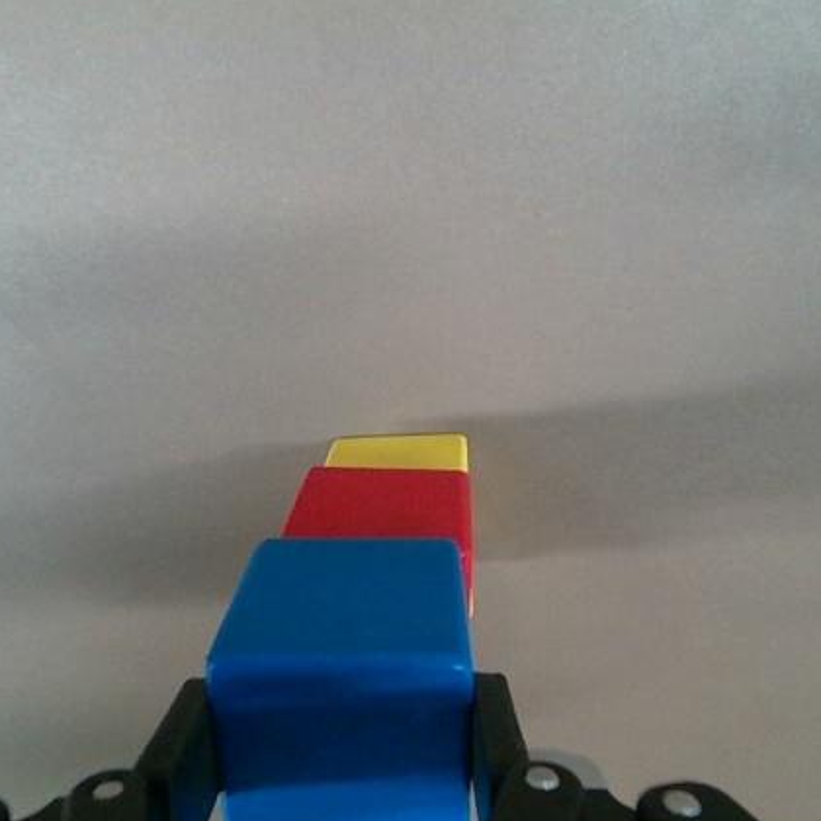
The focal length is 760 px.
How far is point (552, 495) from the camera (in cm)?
28.7
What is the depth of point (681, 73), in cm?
23.2
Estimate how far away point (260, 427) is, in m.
0.284
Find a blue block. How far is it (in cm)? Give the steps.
Location: (345, 689)
Edge pixels: (210, 701), (472, 701)
Apparent size = 472 - 210 = 262 px
Real size ≈ 4.8 cm
Depth = focal length * real size / apparent size = 760 * 4.8 / 262 = 13.9 cm
